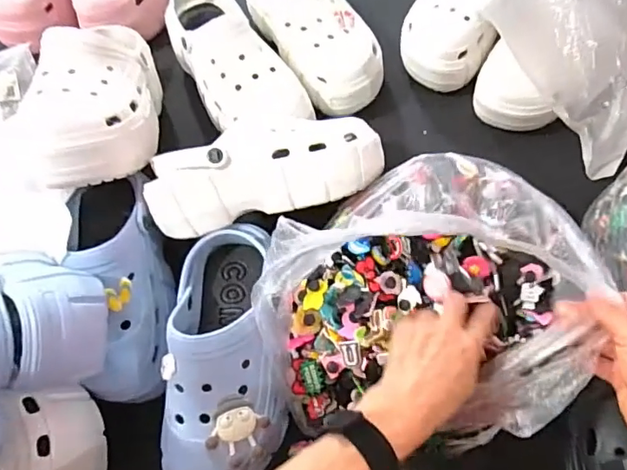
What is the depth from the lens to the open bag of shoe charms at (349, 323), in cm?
48.0
